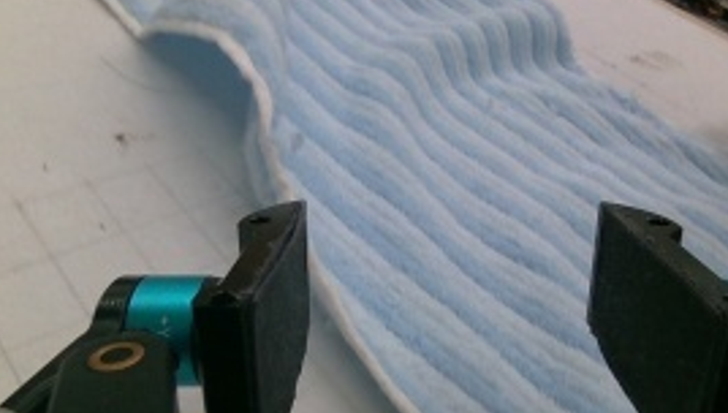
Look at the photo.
<question>Determine whether the spot at (683, 161) is positioned farther from the camera than the spot at (694, 9).</question>
<answer>nope</answer>
<question>Determine whether the spot at (430, 389) is positioned farther from the camera than the spot at (666, 96).</question>
<answer>nope</answer>
<question>Determine whether the spot at (294, 61) is positioned farther from the camera than the spot at (598, 370).</question>
<answer>yep</answer>
<question>what depth is the spot at (131, 52) at
Measure in m.</question>
<answer>0.251 metres</answer>
